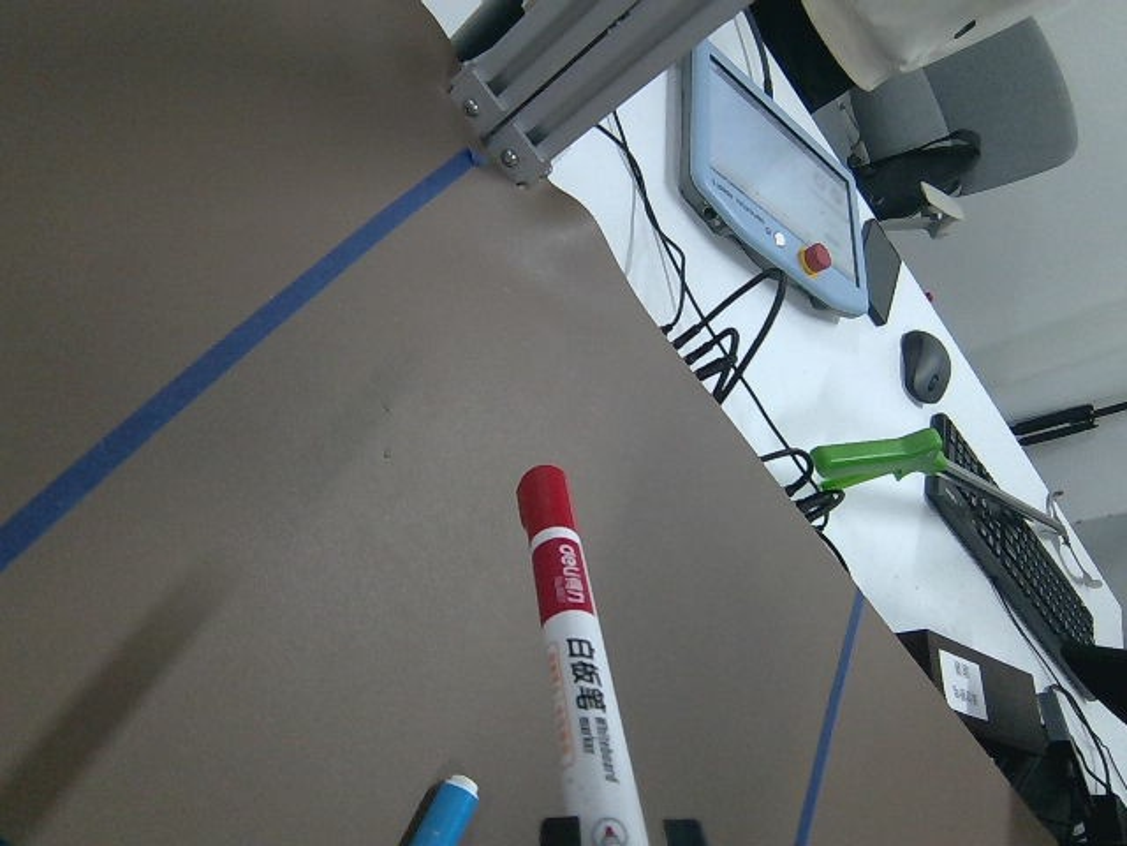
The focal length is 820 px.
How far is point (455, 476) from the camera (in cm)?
36.5
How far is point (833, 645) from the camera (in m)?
0.53
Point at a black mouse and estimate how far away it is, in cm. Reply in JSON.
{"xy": [925, 353], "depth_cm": 104.4}
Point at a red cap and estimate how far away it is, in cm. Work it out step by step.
Position in the image: (541, 492)
Endpoints: (518, 505), (569, 495)
Size in pixels = sqrt((569 - 518)^2 + (505 - 495)^2) = 52 px
Physical size ≈ 1.5 cm
Depth = focal length * physical size / size in pixels = 820 * 1.5 / 52 = 23.7 cm
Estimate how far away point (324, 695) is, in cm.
29.4
